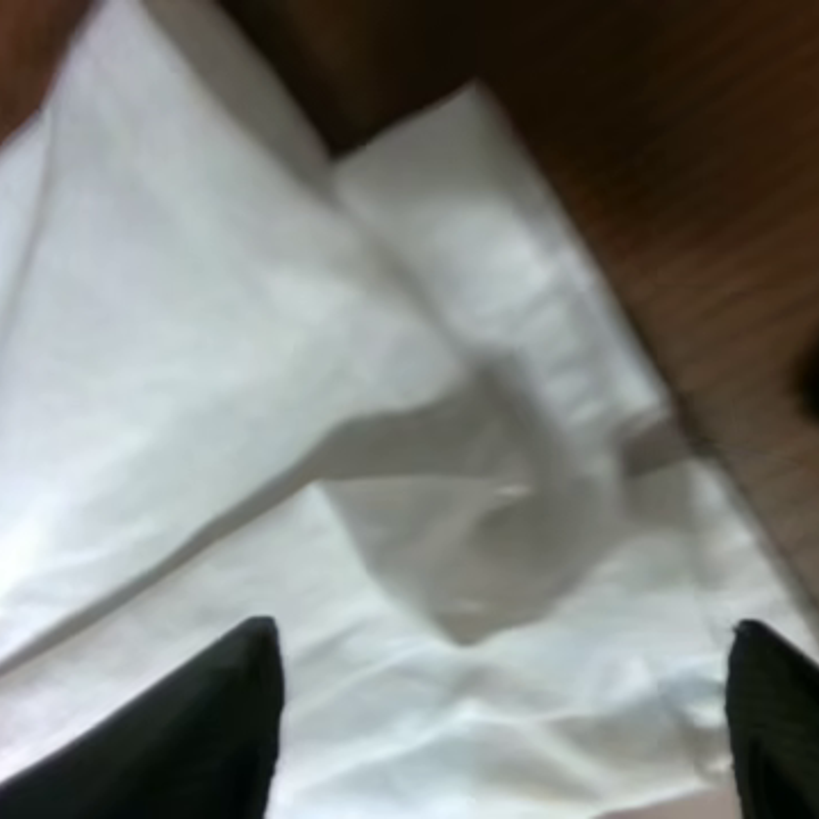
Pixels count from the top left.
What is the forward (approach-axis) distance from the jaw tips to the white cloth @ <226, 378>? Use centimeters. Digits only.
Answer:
6.9
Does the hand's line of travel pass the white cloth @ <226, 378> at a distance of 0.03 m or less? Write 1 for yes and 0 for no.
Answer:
0
